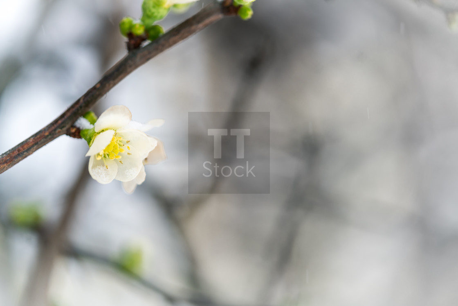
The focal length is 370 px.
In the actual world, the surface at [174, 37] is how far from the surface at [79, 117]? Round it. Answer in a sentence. The vector from the surface at [174, 37] to the surface at [79, 117] has a length of 5 cm.
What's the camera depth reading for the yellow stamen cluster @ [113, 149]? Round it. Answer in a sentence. The range from the camera to the yellow stamen cluster @ [113, 149] is 16 cm.
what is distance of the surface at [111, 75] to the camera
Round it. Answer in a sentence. The photo places the surface at [111, 75] at a depth of 13 cm.
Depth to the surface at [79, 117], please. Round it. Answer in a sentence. From the viewpoint of this photo, the surface at [79, 117] is 14 cm away.
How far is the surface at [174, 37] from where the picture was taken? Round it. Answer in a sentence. Relative to the camera, the surface at [174, 37] sits at a depth of 14 cm.
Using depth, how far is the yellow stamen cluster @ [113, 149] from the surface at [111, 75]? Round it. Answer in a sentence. The distance separating the yellow stamen cluster @ [113, 149] and the surface at [111, 75] is roughly 4 cm.
